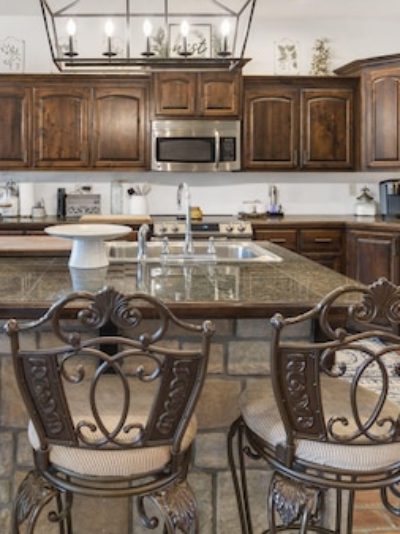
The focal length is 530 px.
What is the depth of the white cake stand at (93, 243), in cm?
215.0
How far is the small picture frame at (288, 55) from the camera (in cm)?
502.0
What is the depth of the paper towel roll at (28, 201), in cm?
490.6
